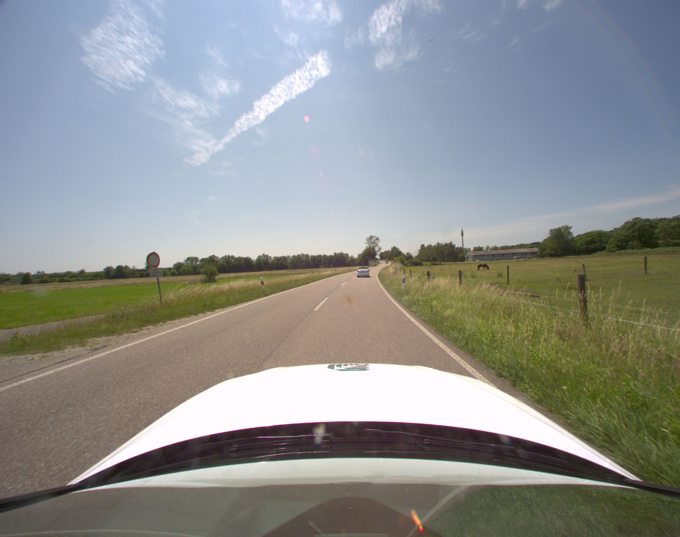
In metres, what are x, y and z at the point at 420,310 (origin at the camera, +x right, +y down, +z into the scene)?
(2.42, 1.38, 8.16)

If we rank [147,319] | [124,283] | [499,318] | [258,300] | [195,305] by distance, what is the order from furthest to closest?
[124,283] → [258,300] → [195,305] → [147,319] → [499,318]

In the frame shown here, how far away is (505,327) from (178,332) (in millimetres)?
7354

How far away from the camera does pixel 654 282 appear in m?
15.8

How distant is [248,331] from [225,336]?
587 millimetres

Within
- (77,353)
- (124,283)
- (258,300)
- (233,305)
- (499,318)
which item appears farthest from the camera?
(124,283)

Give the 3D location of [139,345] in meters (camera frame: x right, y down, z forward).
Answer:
(-4.26, 1.60, 5.29)

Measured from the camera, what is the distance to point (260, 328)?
258 inches

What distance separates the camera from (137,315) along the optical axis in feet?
26.2

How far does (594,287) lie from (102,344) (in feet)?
71.6

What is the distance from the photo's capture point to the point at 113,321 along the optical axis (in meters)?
7.83

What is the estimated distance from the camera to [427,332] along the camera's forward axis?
597 centimetres

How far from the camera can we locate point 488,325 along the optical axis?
5.60m

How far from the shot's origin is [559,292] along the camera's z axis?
1385 centimetres

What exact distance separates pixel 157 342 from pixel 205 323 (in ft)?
6.28

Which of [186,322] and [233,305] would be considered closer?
[186,322]

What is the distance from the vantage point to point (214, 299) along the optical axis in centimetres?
1130

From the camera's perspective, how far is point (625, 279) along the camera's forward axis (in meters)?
18.3

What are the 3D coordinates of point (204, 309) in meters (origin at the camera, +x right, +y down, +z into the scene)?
(-5.38, 1.59, 9.74)

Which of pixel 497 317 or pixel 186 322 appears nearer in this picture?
pixel 497 317

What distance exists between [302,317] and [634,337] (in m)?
7.02

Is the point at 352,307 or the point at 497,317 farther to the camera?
the point at 352,307

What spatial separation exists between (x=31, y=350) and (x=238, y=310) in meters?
4.87
